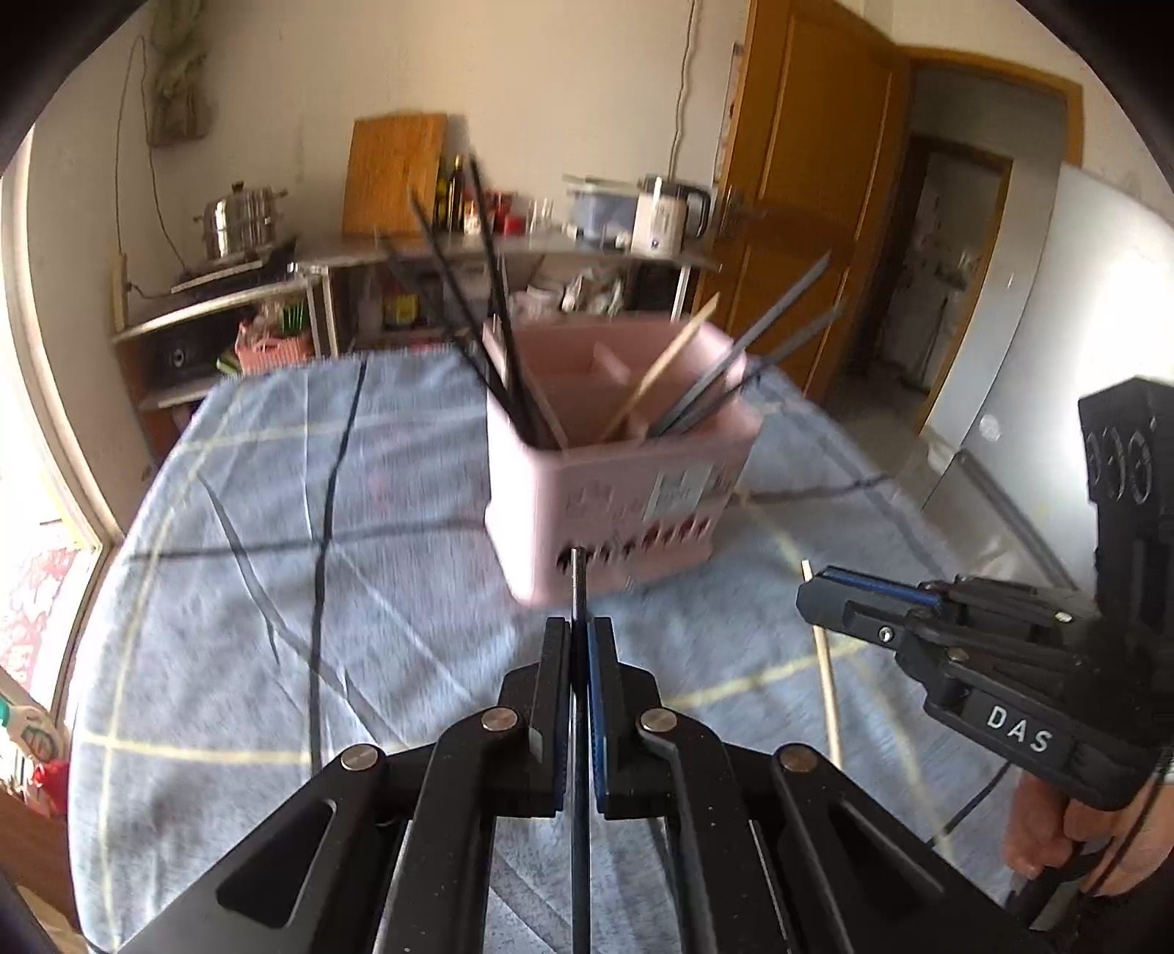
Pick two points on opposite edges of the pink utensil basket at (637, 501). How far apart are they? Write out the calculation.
True size ≈ 17.3 cm
Edges: (623, 318), (623, 588)
Size in the image = 588 - 318 = 270 px
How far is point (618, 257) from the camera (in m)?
1.056
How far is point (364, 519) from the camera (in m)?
0.296
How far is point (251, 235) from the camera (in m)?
0.817
